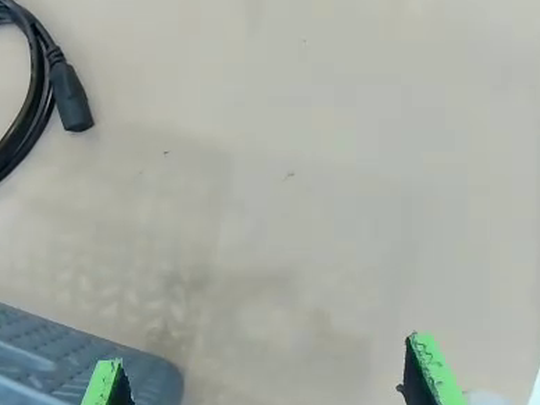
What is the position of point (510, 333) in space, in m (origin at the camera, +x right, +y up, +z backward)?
(0.168, -0.091, -0.317)

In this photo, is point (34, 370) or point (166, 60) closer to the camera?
point (34, 370)

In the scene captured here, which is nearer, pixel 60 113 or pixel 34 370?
pixel 34 370

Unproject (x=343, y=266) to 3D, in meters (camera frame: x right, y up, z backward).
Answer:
(0.047, -0.041, -0.319)

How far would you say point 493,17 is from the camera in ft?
1.046

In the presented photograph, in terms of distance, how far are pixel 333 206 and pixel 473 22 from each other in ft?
0.540

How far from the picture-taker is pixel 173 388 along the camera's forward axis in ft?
0.965

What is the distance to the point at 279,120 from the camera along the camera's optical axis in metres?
0.321

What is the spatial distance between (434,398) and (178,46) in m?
0.282

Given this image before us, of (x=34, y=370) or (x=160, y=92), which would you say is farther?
(x=160, y=92)

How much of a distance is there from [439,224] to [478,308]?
0.212ft

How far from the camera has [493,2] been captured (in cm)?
31.9

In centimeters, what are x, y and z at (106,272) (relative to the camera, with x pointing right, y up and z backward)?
(-10.9, -4.6, -32.1)

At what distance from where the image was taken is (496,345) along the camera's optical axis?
1.041 feet

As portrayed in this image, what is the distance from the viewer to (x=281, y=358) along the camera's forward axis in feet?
1.046

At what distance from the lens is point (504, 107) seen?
12.53 inches

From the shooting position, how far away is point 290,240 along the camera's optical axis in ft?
1.049

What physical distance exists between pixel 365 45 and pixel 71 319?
10.70 inches

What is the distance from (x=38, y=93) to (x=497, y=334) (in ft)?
1.169

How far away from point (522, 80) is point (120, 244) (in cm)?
29.9

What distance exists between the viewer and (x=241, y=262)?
12.59 inches
